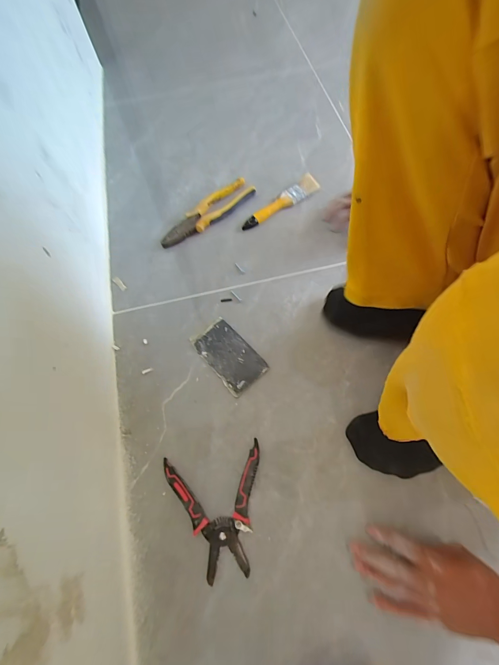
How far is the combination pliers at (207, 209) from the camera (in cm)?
63.8
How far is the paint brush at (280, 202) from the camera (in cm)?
64.5
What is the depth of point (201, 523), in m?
0.427
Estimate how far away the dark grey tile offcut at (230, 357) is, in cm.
52.5
